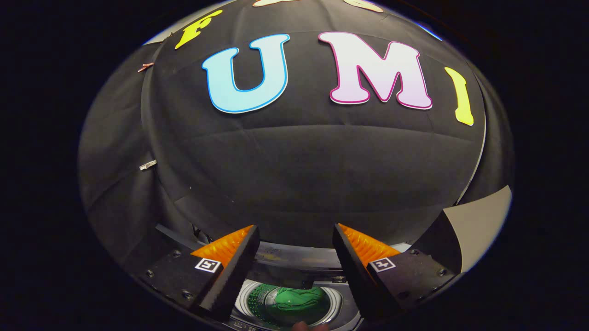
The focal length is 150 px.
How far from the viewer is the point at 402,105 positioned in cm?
32.8

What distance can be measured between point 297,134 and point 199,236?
3.601 ft

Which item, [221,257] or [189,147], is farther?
[189,147]

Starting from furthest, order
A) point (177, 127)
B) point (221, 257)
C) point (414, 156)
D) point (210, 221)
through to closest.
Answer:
1. point (210, 221)
2. point (177, 127)
3. point (414, 156)
4. point (221, 257)

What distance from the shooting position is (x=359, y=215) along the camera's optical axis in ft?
1.82

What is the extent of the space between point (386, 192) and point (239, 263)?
1.771 ft

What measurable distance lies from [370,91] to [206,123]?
0.55m

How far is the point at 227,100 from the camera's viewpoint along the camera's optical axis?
1.308 ft

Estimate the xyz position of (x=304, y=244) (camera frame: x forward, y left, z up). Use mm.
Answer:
(725, -33, -448)

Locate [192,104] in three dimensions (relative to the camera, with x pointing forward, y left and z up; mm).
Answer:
(412, 409, 298)

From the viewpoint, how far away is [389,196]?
19.24 inches

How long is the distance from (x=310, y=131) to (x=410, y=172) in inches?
15.13

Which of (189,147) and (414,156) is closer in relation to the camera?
(414,156)

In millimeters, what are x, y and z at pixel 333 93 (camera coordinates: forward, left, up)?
(356, -95, 248)

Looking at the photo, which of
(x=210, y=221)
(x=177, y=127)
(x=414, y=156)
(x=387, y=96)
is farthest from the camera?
(x=210, y=221)

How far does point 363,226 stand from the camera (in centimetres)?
59.4

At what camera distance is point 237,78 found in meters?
0.36

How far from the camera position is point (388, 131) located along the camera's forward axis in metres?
0.38

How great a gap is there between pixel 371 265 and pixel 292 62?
498 mm

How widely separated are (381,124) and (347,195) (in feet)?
0.98

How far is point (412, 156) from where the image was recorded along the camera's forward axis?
398mm

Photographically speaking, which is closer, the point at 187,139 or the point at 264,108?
the point at 264,108

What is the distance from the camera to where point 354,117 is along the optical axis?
0.38 metres
